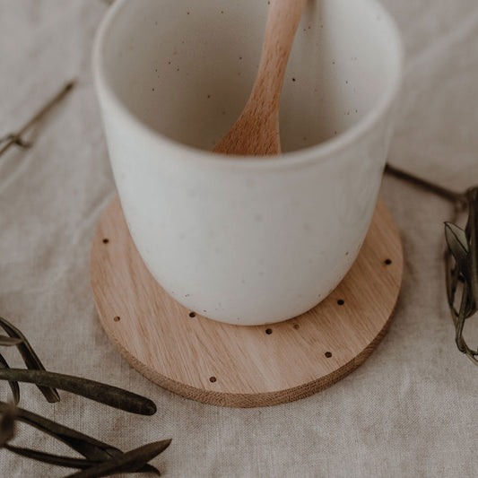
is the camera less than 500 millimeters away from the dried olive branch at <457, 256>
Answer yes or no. yes
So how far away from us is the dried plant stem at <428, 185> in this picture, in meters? 0.378
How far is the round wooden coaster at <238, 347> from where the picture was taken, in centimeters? 32.0
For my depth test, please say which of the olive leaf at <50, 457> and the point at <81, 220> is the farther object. point at <81, 220>
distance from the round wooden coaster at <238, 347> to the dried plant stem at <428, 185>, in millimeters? 105
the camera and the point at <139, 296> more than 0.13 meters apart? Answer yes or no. yes
